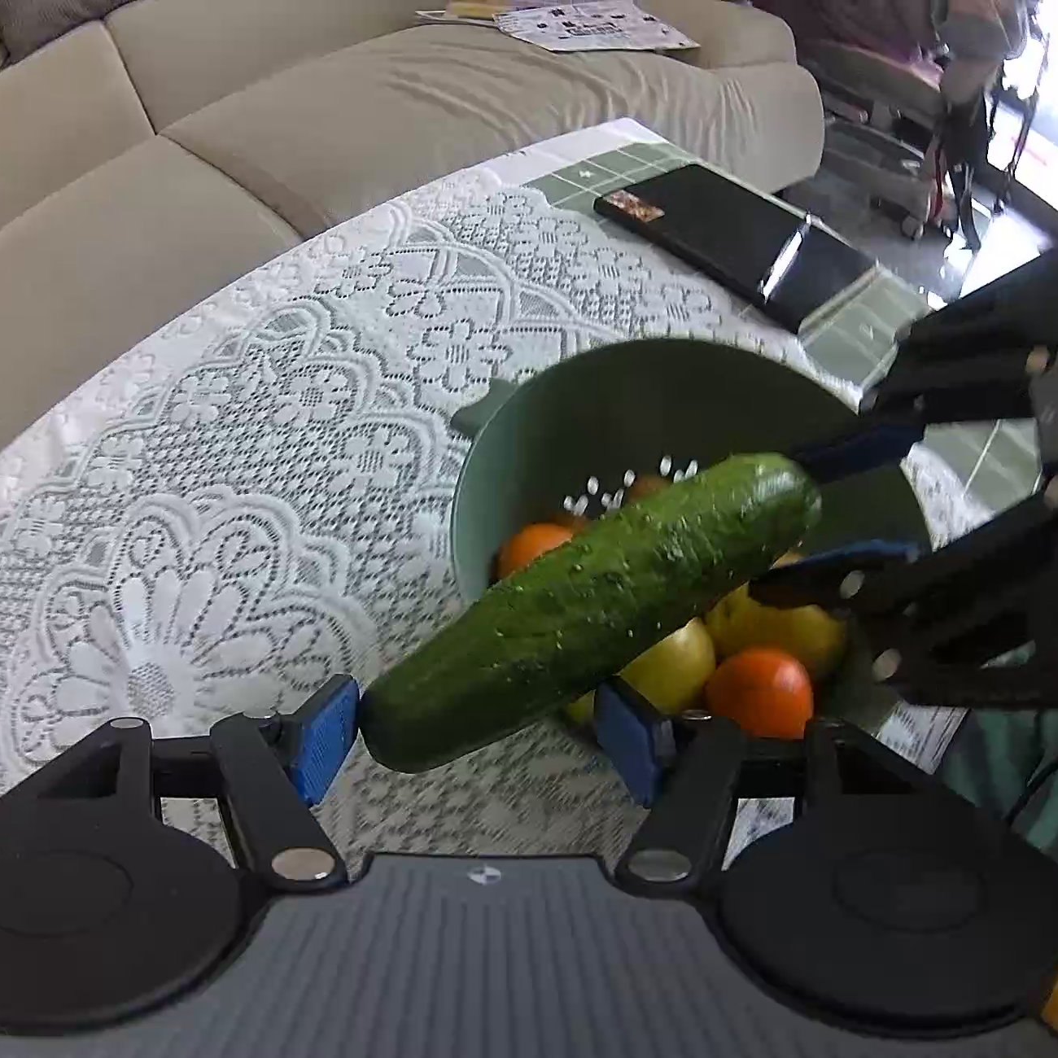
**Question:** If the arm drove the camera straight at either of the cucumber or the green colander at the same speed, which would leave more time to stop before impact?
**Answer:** the green colander

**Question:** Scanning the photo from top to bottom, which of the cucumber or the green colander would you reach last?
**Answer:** the cucumber

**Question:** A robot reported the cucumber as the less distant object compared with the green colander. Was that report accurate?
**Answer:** yes

